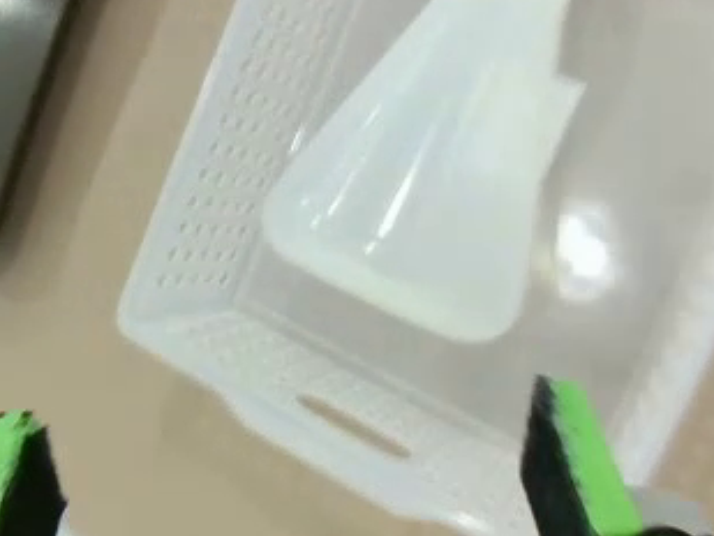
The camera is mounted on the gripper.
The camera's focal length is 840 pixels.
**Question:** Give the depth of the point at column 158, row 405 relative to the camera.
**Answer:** Estimated at 42.2cm.

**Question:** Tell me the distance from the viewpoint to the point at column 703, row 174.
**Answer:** About 32.5cm.

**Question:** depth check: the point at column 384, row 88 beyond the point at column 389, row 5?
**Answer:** No.

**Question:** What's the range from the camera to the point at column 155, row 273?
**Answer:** The point at column 155, row 273 sits about 33.7cm away.

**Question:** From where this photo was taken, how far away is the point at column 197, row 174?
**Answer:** 33.6cm.

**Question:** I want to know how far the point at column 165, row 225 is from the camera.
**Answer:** 32.9cm, roughly.

